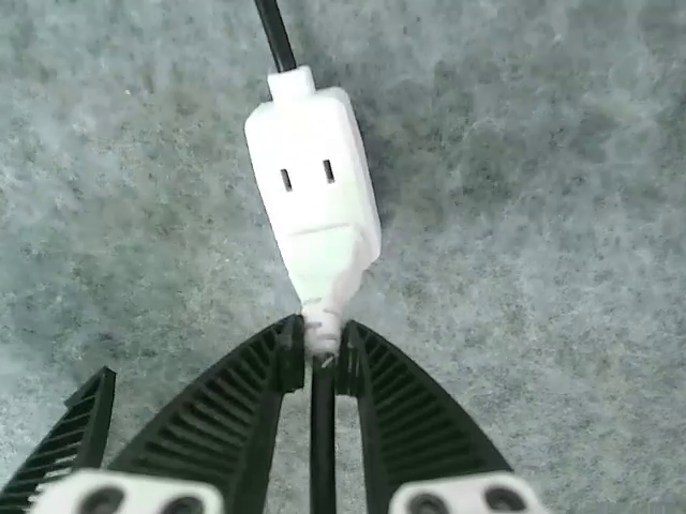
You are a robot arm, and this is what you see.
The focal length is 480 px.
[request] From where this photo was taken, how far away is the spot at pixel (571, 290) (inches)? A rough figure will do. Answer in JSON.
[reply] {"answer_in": 6}
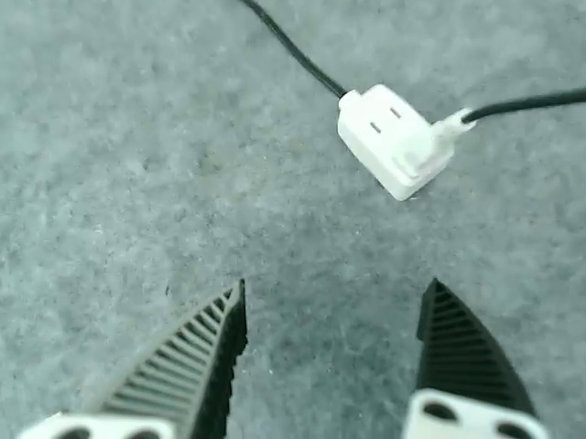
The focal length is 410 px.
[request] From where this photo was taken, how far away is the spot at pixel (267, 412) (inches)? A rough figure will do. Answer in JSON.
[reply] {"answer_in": 6}
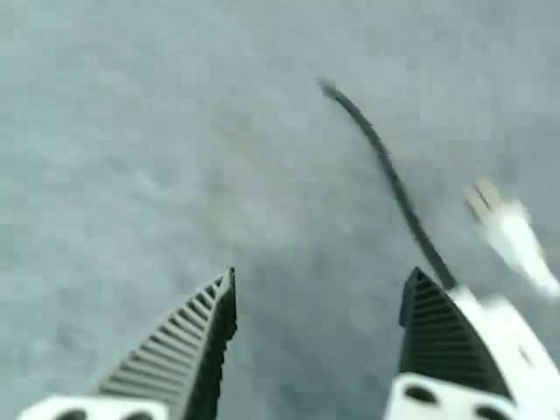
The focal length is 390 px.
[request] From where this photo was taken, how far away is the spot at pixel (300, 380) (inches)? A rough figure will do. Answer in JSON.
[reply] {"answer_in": 6}
